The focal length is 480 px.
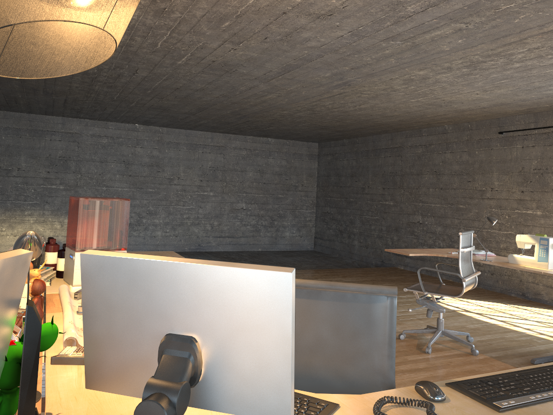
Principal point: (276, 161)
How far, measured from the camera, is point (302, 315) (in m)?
1.43

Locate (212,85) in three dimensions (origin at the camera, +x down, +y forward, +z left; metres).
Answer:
(-0.91, 5.72, 0.77)

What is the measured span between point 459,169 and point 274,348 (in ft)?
23.9

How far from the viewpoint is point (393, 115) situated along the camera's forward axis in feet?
23.8

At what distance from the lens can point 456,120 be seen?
7.37 metres

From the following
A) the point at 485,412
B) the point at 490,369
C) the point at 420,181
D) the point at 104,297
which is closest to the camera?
the point at 104,297

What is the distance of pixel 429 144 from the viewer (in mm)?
8247

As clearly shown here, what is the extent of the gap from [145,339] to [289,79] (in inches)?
175

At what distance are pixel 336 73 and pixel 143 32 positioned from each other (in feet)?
6.48

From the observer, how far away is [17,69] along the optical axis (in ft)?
5.19

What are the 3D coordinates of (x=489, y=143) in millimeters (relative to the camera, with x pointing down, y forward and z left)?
(-264, 7125, -3176)

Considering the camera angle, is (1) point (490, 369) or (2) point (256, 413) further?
(1) point (490, 369)

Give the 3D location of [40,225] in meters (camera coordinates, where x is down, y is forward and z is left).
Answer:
(1.21, 8.96, 4.43)

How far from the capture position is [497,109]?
6398 mm

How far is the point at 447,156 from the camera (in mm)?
7847

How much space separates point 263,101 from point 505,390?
555 cm

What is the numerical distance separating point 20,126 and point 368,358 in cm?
910

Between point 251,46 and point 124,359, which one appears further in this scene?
point 251,46

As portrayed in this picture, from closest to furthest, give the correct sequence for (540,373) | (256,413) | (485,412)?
(256,413) → (485,412) → (540,373)

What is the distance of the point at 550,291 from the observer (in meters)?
6.11

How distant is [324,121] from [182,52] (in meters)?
4.09

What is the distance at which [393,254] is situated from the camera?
8860mm

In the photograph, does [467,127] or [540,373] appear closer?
[540,373]
